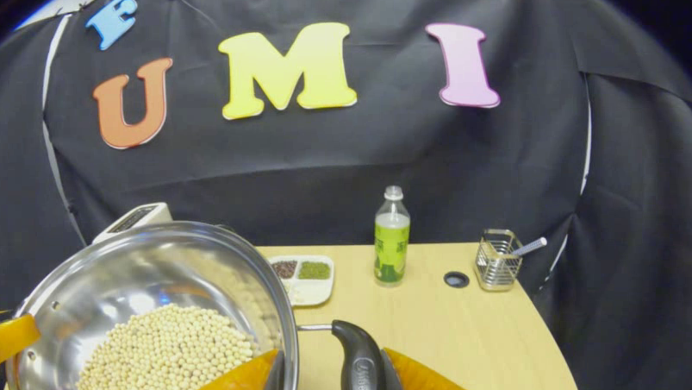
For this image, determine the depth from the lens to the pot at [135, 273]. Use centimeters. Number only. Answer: 20
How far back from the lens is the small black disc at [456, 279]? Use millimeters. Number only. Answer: 519
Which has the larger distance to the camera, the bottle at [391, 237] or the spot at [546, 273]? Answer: spot at [546, 273]
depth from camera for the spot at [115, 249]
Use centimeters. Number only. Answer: 19
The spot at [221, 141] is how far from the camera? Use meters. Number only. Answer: 0.70
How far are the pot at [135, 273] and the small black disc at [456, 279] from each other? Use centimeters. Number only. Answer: 55
